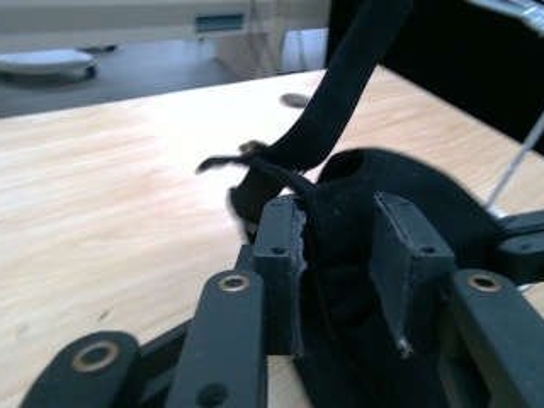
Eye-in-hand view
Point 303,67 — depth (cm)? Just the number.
194.1
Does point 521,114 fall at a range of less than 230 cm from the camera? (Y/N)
Y
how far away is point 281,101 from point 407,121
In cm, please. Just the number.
19.2
